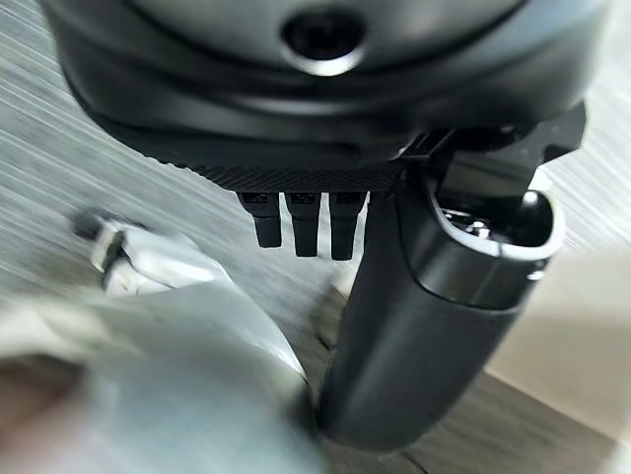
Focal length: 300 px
Input: Tell me by how much the spot at <326, 410> is farther from the camera than the spot at <500, 202>. I need it in centimeters. Just the number.
Output: 4.1
Input: I want to know how far the spot at <349, 342> is from the camera. I need it in centimeters. Just the number.
Output: 8.6
Input: In this photo, does the spot at <86, 276> lie less than 30 cm from the point the shot was taken from? Yes or no?
Output: no
